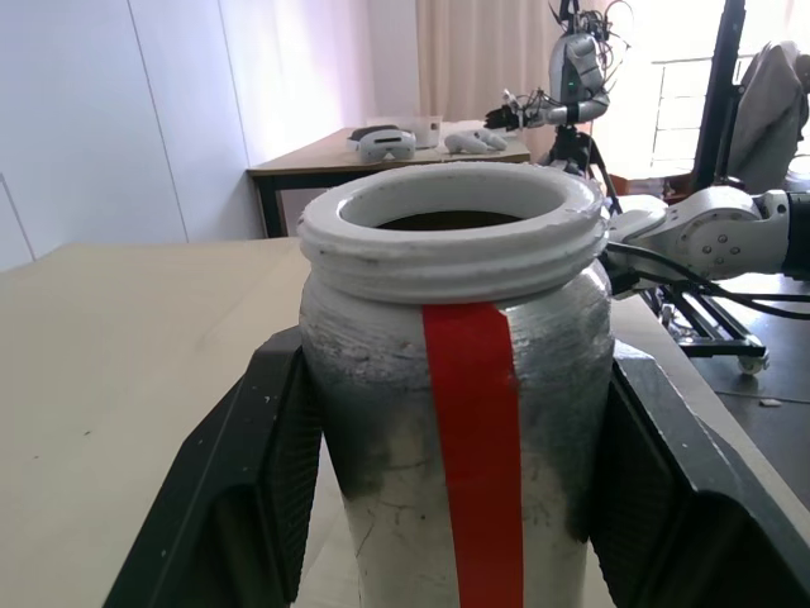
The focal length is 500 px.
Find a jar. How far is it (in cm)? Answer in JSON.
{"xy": [457, 338], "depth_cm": 5.9}
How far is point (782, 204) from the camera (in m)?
0.311
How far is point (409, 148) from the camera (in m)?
1.068
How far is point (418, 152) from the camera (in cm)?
111.1
